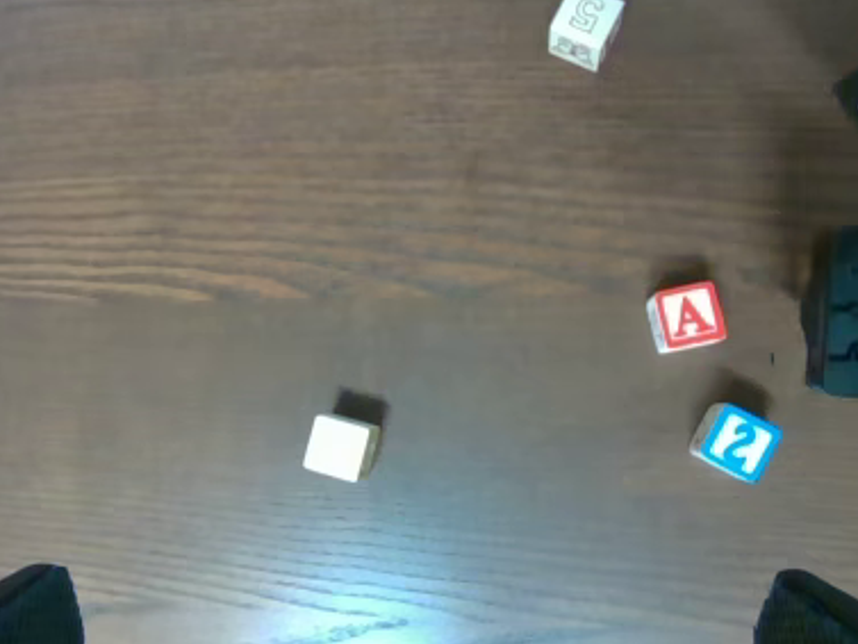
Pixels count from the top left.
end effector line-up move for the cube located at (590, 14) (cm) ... 9.5 to the right / 5.7 up
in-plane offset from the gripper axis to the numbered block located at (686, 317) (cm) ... 13.9 to the right / 8.0 down
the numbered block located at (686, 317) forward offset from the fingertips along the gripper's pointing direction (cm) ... 27.1
